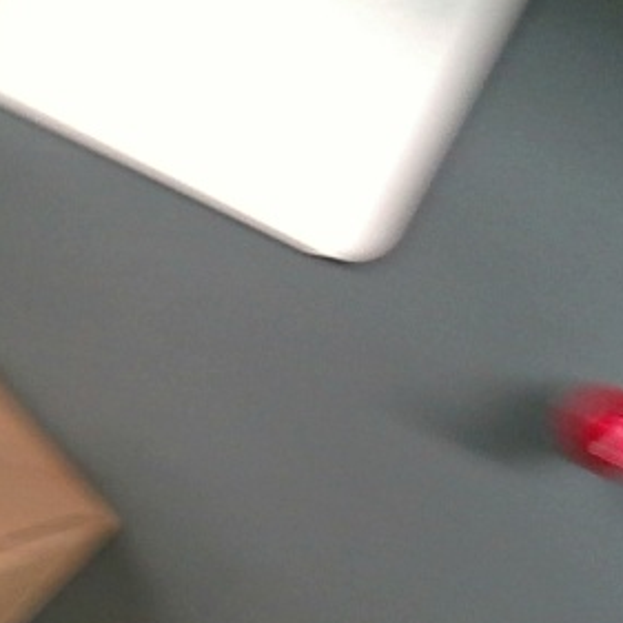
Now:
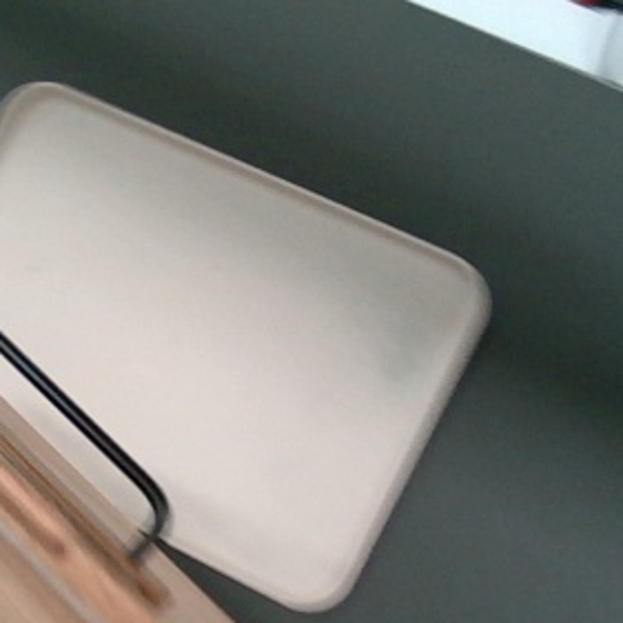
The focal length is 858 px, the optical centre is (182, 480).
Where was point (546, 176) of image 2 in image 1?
out of view
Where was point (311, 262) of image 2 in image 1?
out of view
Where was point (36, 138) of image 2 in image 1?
out of view
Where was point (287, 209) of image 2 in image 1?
out of view
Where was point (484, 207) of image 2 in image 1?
out of view
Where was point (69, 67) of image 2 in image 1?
out of view
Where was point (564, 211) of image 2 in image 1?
out of view
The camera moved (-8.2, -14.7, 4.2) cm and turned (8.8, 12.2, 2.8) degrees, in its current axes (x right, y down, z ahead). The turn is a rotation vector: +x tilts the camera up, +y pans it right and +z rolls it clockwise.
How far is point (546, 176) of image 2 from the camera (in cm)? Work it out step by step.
In image 1: out of view, so can't triangulate
Estimated depth: about 59.0 cm
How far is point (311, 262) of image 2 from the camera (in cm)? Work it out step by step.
In image 1: out of view, so can't triangulate
Estimated depth: about 61.1 cm
